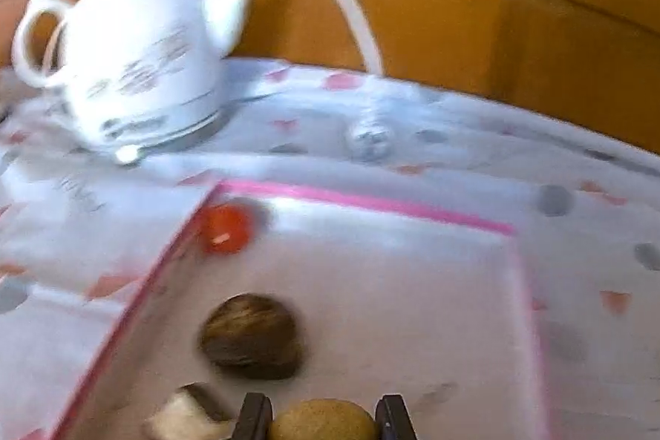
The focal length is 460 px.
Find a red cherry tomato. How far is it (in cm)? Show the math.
Pixel: (227, 222)
Opposite edges: (226, 203), (226, 254)
Span in the image = 254 - 203 = 51 px
Actual span ~ 3.0 cm
Distance from the camera = focal length * actual span / span in the image = 460 * 3.0 / 51 = 27.1 cm
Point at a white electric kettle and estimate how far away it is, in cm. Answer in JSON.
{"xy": [145, 41], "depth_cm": 29.4}
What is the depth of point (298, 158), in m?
0.326
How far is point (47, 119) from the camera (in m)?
0.416
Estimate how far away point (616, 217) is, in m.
0.316
